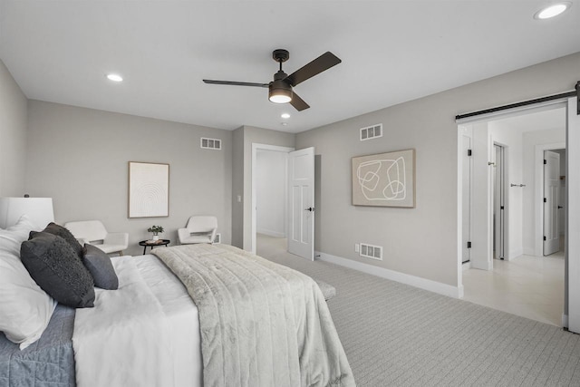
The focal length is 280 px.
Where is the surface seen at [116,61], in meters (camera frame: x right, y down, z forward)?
(-1.71, -1.31, 2.72)

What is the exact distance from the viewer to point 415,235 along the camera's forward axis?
3.79m

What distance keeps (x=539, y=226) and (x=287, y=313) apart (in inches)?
235

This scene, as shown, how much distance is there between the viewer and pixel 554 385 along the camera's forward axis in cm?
183

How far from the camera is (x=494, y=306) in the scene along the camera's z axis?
10.1 ft

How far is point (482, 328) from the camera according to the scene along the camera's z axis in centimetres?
259

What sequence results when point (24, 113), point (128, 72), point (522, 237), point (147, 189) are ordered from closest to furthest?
point (128, 72)
point (24, 113)
point (147, 189)
point (522, 237)

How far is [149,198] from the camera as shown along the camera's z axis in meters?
4.67

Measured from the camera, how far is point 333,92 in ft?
11.7

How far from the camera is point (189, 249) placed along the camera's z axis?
2783mm

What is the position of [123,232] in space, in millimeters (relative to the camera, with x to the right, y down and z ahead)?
(-2697, 632, 4473)

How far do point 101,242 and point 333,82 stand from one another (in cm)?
405

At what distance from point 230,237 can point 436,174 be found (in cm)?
382

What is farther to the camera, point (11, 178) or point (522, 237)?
point (522, 237)

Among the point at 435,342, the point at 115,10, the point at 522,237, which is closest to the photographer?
the point at 115,10

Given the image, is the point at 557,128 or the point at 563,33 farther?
the point at 557,128

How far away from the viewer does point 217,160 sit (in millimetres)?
5441

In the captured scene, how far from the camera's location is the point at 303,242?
17.9ft

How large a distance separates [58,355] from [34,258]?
513 millimetres

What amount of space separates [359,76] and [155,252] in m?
2.85

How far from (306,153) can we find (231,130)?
5.24 feet

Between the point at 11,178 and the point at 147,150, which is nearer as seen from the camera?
the point at 11,178

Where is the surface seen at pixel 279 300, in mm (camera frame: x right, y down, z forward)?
(-65, 664, 1711)
